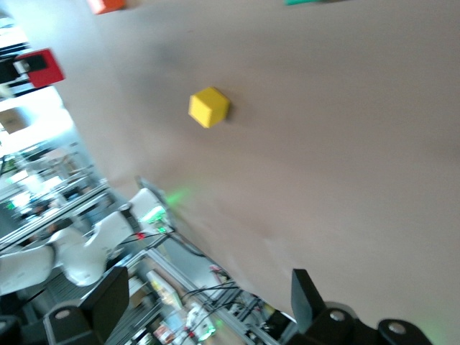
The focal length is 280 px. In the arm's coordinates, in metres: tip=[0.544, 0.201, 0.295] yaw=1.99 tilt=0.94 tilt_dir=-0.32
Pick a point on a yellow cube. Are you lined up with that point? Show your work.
Yellow cube: pixel (209, 106)
Spot straight below the gripper: (390, 96)
Offset right in the image ~ -0.266 m
Offset up in the image ~ -0.100 m
Image right, in the arm's axes = (cos(yaw), sin(yaw)) = (cos(1.99), sin(1.99)) = (-0.407, 0.913)
Image up, in the arm's axes = (-sin(yaw), cos(yaw)) = (-0.913, -0.407)
Move = offset right * image right + offset up * image up = -0.266 * (-0.407, 0.913) + (-0.100) * (-0.913, -0.407) = (0.200, -0.202) m
Goal = tip + move = (0.544, 0.201) + (0.200, -0.202) = (0.744, -0.001) m
Distance to move = sqrt(0.200**2 + (-0.202)**2) = 0.284 m
Lined up (within 0.02 m)? 0.284 >= 0.02, so no
